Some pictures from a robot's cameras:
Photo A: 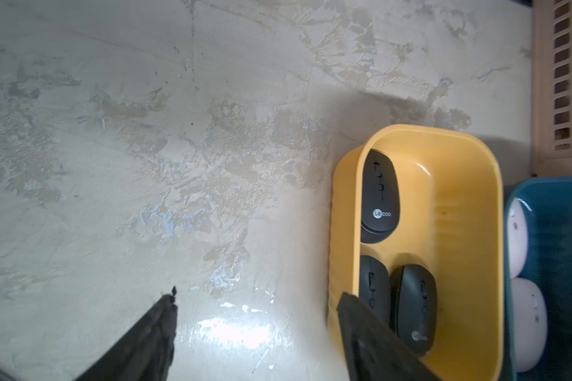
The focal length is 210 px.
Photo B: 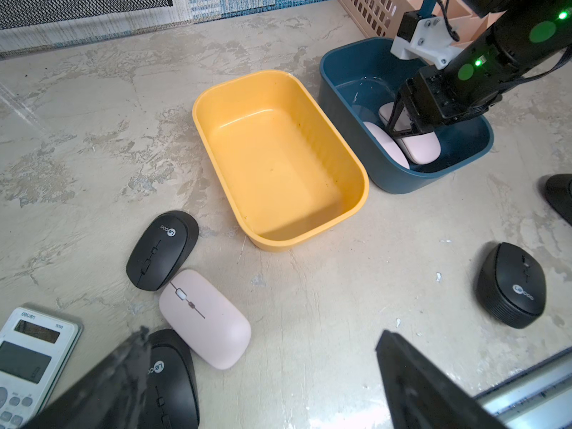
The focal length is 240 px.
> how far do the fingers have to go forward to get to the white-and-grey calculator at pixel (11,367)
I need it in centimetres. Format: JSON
{"estimate_cm": 8.3}
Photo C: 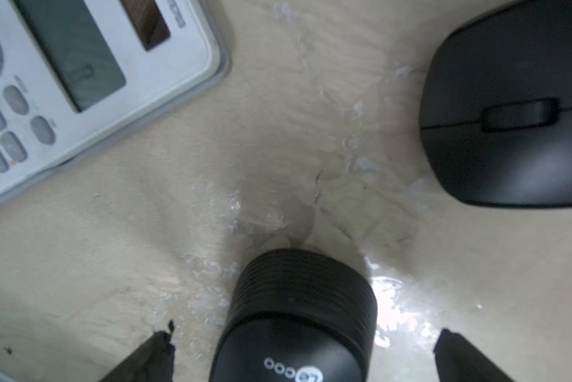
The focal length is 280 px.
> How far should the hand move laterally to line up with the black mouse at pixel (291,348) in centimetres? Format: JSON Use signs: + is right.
{"right_cm": -0.7}
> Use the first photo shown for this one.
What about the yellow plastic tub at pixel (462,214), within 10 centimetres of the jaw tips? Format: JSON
{"estimate": false}
